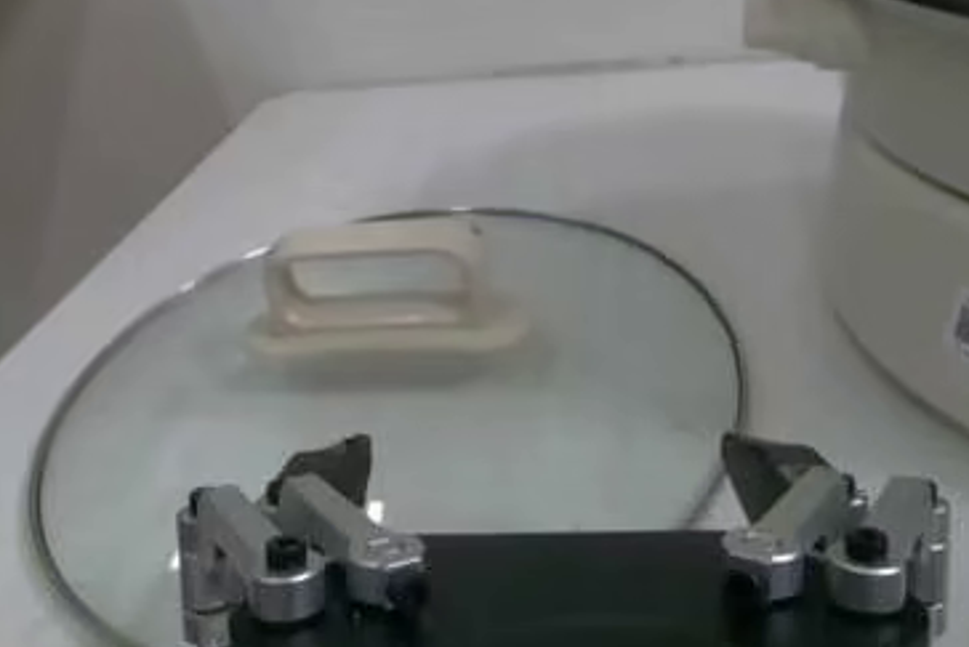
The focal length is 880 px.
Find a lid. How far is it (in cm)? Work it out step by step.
Position in the image: (491, 336)
Edge pixels: (30, 496), (726, 318)
Apparent size = √((726 - 30)² + (496 - 318)²) = 718 px
Actual size ≈ 28.5 cm
Depth = focal length · actual size / apparent size = 880 · 28.5 / 718 = 34.9 cm
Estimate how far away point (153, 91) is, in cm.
73.7
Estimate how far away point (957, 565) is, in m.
0.257
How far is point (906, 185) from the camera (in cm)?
28.7
